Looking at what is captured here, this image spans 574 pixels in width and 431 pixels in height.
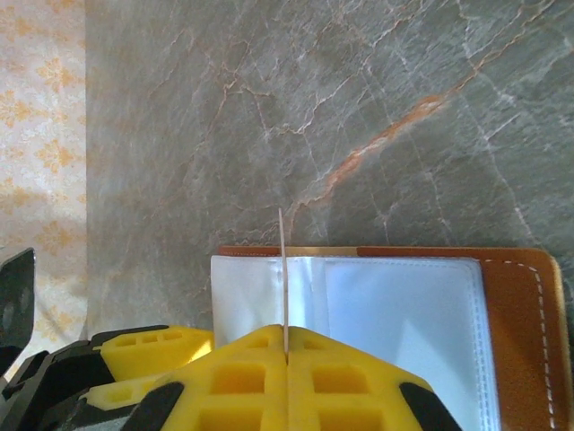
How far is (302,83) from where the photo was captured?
15.2 cm

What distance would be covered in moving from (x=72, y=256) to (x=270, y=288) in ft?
1.93

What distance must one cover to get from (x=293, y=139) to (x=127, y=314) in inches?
11.83

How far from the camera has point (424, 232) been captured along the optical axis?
108 mm

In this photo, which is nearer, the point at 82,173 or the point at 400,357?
the point at 400,357

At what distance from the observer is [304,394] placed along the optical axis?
0.199 feet

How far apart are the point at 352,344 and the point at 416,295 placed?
3.2cm

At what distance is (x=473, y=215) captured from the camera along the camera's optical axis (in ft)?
0.32

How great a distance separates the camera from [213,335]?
19.2cm

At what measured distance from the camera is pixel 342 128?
0.13 m

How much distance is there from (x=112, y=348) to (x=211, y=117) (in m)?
0.14

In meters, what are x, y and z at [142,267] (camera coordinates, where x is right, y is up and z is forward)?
(-0.138, -0.051, 0.324)

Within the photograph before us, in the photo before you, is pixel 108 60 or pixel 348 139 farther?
pixel 108 60

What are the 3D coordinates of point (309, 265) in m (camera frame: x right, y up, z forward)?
(0.008, -0.021, 0.139)

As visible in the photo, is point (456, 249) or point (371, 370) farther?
point (456, 249)

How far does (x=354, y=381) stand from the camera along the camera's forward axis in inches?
2.82

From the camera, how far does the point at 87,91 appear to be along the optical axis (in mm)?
542
